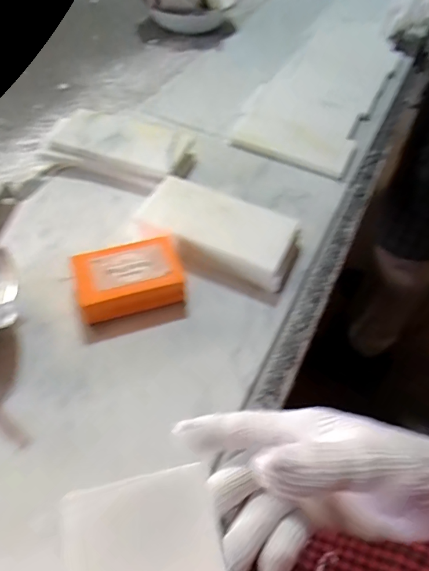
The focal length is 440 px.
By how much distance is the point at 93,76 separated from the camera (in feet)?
2.23

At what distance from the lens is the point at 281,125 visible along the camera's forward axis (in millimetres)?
585

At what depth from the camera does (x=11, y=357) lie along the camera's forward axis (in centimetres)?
35.2

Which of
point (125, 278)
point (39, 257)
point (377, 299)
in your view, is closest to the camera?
point (125, 278)

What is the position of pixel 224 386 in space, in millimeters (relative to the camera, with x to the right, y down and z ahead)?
(8, 82, 354)

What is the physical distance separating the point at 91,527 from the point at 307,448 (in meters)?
0.12

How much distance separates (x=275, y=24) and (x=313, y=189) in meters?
0.53

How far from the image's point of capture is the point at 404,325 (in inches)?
43.57

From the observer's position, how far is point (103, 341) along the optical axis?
37.3cm

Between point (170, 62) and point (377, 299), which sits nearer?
point (170, 62)

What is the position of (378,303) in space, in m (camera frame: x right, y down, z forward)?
(0.412, 0.044, 1.091)

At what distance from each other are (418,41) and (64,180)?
2.641 feet

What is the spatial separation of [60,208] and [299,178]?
11.17 inches

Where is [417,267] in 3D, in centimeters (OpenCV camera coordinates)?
(45.6, -4.0, 97.8)

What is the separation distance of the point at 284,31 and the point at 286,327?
0.70m

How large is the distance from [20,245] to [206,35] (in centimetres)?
60.3

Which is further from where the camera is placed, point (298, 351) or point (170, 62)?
point (170, 62)

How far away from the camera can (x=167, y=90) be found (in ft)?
2.20

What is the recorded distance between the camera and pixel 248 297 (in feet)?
1.34

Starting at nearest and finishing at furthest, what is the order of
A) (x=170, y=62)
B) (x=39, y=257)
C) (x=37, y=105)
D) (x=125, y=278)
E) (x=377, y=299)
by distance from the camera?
(x=125, y=278)
(x=39, y=257)
(x=37, y=105)
(x=170, y=62)
(x=377, y=299)

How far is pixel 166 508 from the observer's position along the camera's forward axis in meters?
0.23

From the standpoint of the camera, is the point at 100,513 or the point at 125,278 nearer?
the point at 100,513

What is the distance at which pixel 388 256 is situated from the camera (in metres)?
0.99
